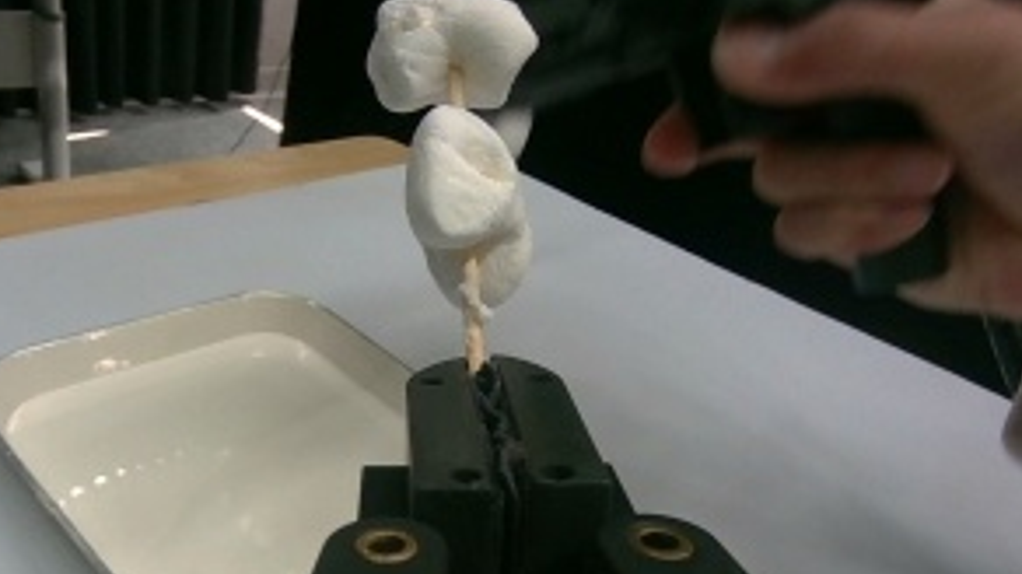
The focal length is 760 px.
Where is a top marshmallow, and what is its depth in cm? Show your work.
Location: (446, 29)
Opposite edges: (369, 50), (533, 50)
Size in pixels = 533 - 369 = 164 px
Physical size ≈ 2.5 cm
Distance = focal length * physical size / size in pixels = 760 * 2.5 / 164 = 11.6 cm
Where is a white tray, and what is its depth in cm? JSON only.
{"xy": [190, 425], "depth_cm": 29.0}
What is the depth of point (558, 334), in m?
0.415
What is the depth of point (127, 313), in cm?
34.4
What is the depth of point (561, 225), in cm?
54.8
